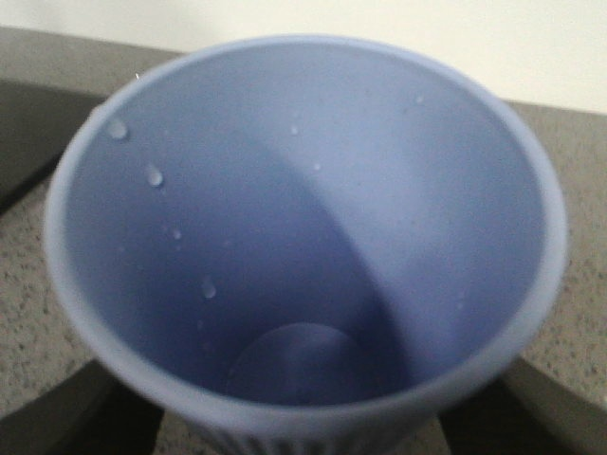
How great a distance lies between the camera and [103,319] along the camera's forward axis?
0.069 metres

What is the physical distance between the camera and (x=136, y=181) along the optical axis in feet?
0.331

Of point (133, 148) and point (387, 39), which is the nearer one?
point (133, 148)

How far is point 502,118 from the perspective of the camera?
0.092 metres

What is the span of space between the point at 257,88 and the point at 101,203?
1.84 inches

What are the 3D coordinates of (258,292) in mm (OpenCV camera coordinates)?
(-16, 24, 152)

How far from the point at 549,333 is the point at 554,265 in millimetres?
141

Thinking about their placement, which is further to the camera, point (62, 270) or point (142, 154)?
point (142, 154)

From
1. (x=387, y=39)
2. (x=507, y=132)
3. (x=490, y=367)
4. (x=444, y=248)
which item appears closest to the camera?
(x=490, y=367)

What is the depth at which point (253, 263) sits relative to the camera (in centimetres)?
14.4

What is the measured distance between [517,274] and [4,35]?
0.469 m

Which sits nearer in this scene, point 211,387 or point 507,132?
point 507,132

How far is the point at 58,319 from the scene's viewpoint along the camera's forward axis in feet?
0.611

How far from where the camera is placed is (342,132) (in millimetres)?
122

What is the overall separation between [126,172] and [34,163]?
0.191 m

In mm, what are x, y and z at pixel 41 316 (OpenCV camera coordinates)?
(-106, 39, 187)

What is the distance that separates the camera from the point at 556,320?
0.645ft

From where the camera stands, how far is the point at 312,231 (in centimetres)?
14.3

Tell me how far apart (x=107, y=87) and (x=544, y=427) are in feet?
1.128

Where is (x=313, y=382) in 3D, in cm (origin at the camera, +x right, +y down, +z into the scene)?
(0.2, 5.5, 15.7)

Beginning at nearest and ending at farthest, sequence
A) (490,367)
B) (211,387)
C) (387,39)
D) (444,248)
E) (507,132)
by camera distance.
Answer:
1. (490,367)
2. (507,132)
3. (444,248)
4. (211,387)
5. (387,39)

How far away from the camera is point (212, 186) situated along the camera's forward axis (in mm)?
121

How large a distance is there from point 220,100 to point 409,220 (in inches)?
2.26
